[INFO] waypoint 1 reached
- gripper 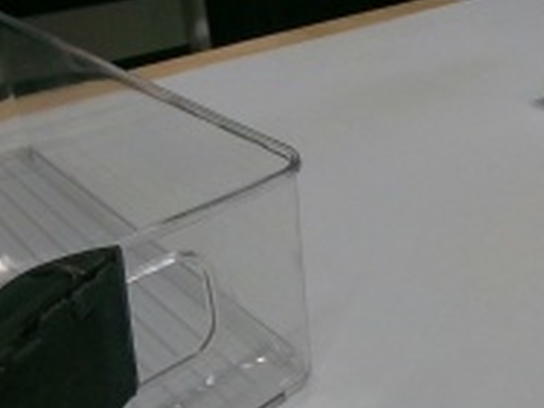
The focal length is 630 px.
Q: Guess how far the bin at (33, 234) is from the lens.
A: 11.8 in
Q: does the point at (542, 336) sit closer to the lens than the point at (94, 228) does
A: Yes
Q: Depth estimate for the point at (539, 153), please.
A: 13.2 in
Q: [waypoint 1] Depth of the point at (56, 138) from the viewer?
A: 13.3 in
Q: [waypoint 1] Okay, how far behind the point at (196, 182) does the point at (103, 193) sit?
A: 3.6 in
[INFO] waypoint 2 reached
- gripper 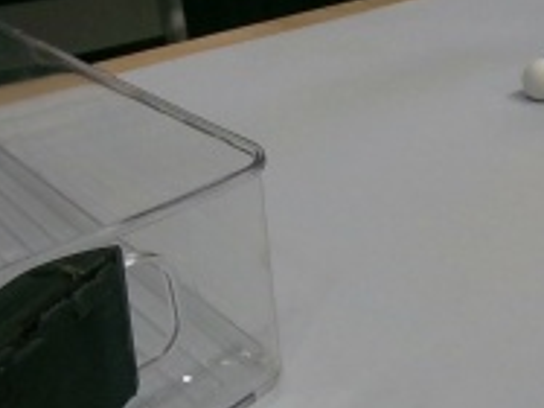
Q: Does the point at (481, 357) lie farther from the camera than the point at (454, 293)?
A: No
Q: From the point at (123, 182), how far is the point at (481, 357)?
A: 5.7 in
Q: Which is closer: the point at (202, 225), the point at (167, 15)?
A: The point at (202, 225)
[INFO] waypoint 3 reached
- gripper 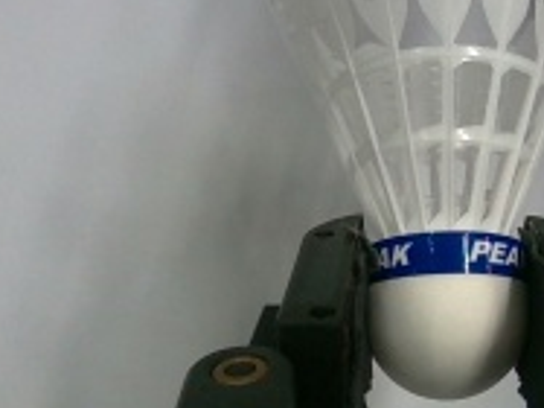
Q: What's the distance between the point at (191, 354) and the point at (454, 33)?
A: 5.2 in
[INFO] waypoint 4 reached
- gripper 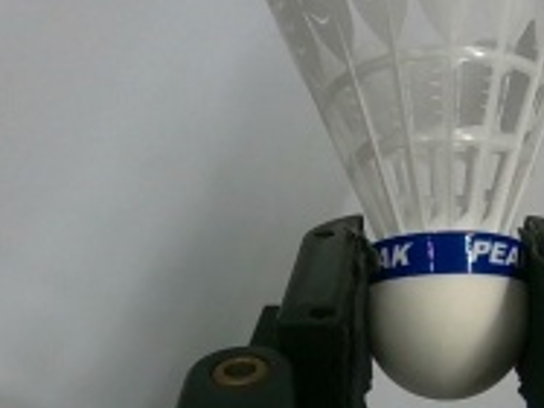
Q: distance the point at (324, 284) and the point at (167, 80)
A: 8.2 in
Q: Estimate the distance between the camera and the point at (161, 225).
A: 10.1 in
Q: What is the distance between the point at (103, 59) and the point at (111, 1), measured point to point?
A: 1.1 in
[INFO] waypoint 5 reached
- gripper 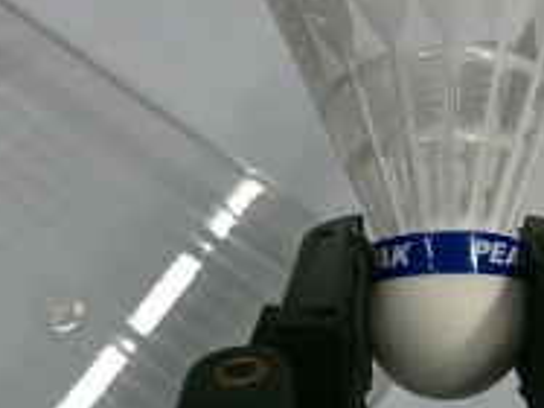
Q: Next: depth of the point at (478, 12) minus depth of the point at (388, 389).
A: -6.8 in
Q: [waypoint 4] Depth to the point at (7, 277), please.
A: 10.1 in
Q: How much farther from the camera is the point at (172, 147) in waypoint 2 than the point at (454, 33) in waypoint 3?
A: 4.7 in
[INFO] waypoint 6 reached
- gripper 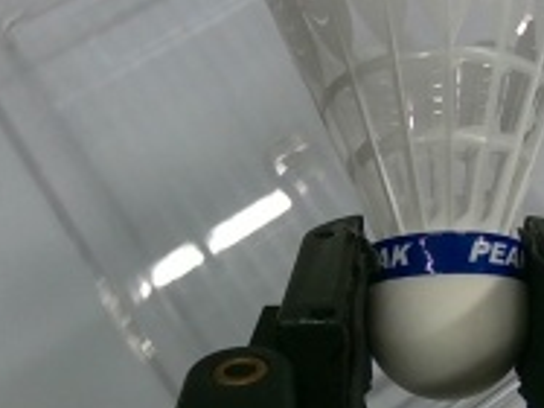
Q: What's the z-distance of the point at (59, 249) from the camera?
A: 10.7 in
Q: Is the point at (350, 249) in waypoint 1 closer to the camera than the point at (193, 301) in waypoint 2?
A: No
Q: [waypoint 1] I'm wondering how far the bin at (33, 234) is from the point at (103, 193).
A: 1.4 in
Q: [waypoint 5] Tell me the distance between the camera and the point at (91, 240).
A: 11.4 in
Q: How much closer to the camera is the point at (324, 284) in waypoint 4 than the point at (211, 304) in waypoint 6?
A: 6.8 in
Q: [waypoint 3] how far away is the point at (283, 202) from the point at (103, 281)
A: 2.3 in
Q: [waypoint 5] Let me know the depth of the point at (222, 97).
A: 12.1 in
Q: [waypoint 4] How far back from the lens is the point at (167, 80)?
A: 10.9 in
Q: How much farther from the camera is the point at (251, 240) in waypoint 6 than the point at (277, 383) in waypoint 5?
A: 7.7 in
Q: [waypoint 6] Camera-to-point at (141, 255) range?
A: 10.5 in
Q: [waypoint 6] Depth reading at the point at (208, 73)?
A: 11.5 in
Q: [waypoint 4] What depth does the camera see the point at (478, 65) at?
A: 3.3 in
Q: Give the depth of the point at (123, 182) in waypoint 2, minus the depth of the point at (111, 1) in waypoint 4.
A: -1.8 in
